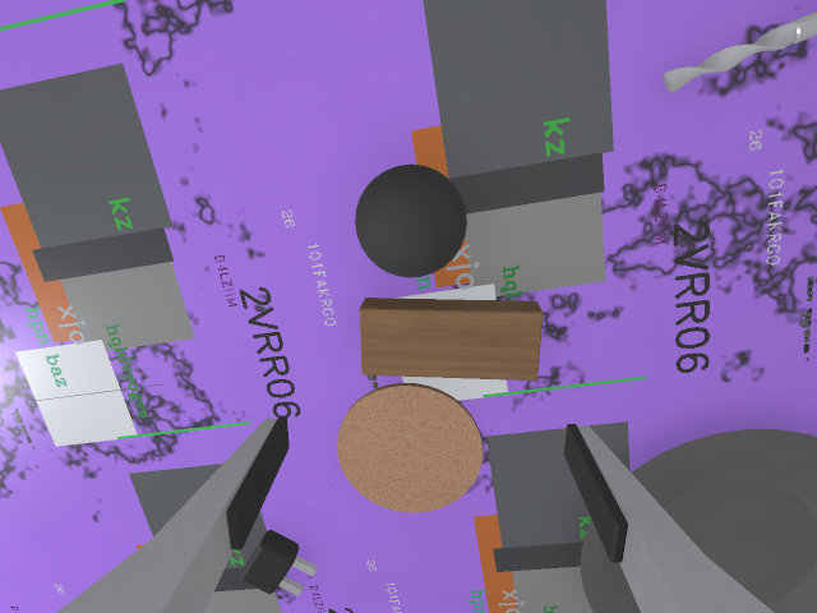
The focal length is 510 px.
- Measure the gap from the fingertips to the coaster at column 410, row 447. Measure in inches. A rough figure will do.
- around 8 inches
- How should I move — left/right, up/down — so the gripper aims at the charger at column 275, row 565? Measure in inches. A rough figure will do.
- 4 inches to the left, 8 inches down
- If the gripper moves 4 inches in the direction it points, is it still short of the block at column 451, row 339, or not?
- yes
- The charger at column 275, row 565 — how far ahead of the fingertips along the approach axis? Measure in inches. A rough figure will do.
- around 6 inches
- Along the approach direction, how far is the plate at column 730, row 516 past the fingertips? Measure in inches. A rough figure will do.
- around 6 inches
